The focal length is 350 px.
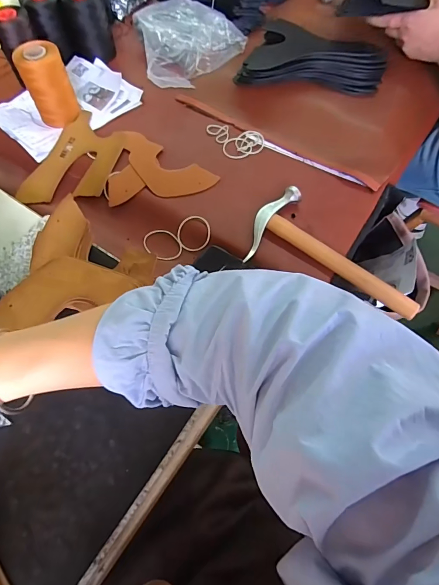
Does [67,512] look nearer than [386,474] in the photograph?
No

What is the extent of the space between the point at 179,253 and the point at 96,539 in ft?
1.143

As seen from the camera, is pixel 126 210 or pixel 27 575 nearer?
pixel 27 575

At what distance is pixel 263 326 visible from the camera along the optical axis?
0.202 meters

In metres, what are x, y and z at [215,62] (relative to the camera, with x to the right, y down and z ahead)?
(-0.008, -0.415, 0.628)

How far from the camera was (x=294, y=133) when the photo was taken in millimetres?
578

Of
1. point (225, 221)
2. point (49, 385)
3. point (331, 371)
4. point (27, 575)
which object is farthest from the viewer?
point (225, 221)

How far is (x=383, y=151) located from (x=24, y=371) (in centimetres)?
55.8

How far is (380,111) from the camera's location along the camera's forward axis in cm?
55.2

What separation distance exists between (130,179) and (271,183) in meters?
0.218

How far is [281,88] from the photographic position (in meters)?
0.588

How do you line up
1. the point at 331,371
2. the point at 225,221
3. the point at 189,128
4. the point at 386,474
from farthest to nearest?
the point at 189,128 > the point at 225,221 > the point at 331,371 > the point at 386,474

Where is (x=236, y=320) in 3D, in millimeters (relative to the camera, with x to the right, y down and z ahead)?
(10, 17, 205)

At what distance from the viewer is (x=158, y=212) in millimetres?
529

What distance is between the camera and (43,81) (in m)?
0.524

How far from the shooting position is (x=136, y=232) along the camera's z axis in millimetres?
527

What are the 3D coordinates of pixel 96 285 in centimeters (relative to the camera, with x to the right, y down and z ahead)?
(-12.7, -0.8, 36.0)

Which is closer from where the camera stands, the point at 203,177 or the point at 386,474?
the point at 386,474

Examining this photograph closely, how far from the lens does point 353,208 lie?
50.3 centimetres

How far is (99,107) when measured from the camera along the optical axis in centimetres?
61.0

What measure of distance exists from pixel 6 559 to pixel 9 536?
0.052 ft

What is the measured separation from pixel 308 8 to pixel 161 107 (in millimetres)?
363

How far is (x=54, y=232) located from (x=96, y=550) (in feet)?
1.036
